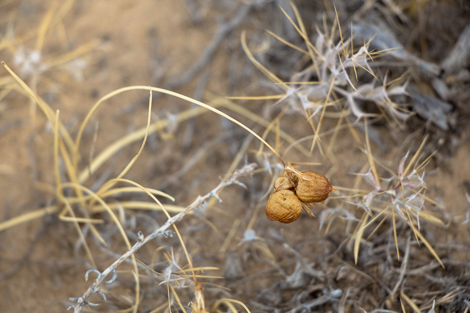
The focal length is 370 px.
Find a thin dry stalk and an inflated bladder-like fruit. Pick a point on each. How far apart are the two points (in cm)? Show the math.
Thin dry stalk: pixel (153, 235), depth ≈ 13.3 cm
Inflated bladder-like fruit: pixel (313, 187), depth ≈ 13.3 cm
Gap in the image plane ≈ 6.0 cm
Depth gap = 13.3 − 13.3 = 0.0 cm
Total distance = √(gap in the image plane² + depth gap²) = √(6.0² + 0.0²) = 6.0 cm
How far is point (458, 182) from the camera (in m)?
0.186
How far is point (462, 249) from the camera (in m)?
0.174
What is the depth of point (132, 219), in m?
0.187
